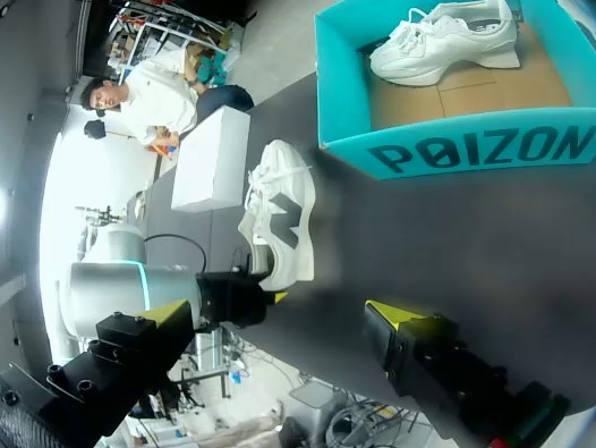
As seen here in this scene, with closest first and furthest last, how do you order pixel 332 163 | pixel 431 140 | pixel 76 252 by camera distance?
pixel 431 140 → pixel 332 163 → pixel 76 252

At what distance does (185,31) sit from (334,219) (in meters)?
3.496

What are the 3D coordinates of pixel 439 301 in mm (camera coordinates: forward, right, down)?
(300, 213, 115)

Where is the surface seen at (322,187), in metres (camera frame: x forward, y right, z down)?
(0.475, 0.049, -0.072)

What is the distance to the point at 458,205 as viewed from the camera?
29.4cm

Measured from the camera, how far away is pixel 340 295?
0.425 m

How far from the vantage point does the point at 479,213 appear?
269 millimetres

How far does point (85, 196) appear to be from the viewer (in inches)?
120.91

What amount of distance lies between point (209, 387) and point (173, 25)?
4.709 meters

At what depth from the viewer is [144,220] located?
174.5cm

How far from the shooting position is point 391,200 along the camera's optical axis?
372 millimetres

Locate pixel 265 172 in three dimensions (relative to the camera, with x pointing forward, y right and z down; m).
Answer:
(0.433, -0.059, -0.094)

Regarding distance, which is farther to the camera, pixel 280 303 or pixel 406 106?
pixel 280 303

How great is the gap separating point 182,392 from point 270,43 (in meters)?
4.617

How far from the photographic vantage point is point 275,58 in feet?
6.373

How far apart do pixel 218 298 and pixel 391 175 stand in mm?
323

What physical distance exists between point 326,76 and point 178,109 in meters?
1.360

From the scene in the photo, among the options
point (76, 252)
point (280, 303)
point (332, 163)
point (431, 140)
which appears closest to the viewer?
point (431, 140)

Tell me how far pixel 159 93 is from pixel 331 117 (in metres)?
1.391

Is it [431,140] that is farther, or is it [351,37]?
[351,37]

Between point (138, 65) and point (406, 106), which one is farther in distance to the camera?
point (138, 65)

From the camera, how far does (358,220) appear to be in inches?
16.30

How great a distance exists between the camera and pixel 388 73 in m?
0.326
